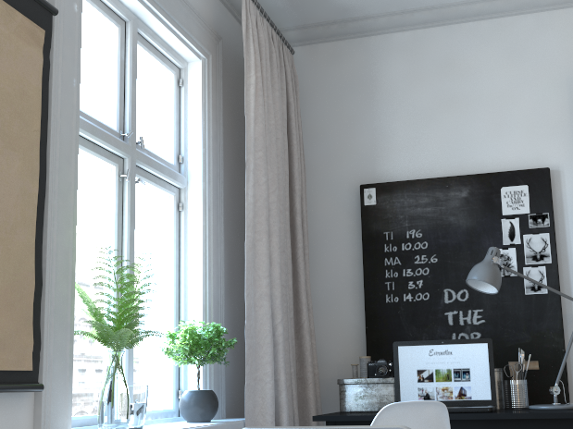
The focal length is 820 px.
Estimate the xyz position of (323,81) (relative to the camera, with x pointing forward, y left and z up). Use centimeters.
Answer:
(452, -20, 73)

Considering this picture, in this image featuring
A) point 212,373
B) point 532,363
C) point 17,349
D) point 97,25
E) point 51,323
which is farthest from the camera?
point 532,363

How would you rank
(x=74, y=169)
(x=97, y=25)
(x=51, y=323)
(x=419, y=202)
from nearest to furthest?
(x=51, y=323), (x=74, y=169), (x=97, y=25), (x=419, y=202)

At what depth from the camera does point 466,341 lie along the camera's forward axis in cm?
366

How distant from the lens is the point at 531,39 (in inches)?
166

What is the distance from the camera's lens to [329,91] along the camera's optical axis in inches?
177

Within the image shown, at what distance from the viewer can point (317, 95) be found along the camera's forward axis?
451cm

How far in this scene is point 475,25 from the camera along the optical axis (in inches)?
170

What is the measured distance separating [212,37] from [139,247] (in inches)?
44.8

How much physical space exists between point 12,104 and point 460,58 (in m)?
2.71

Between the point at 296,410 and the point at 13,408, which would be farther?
the point at 296,410

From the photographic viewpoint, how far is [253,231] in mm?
3512

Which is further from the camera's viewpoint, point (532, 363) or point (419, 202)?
point (419, 202)

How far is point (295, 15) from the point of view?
4.38 meters

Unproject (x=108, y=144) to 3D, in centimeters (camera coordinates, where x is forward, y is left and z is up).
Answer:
(298, 64, 25)

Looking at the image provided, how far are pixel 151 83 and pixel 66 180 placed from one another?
1088 millimetres

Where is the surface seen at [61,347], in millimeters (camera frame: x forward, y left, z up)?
(2406, 660, -390)

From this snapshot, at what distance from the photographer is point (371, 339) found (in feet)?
13.5

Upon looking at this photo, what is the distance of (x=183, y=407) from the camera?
3.17 m

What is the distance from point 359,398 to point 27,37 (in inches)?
88.0

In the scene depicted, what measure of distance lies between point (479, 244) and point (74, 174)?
2.22 m

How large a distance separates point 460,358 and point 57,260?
77.4 inches

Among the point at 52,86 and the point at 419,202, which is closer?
the point at 52,86
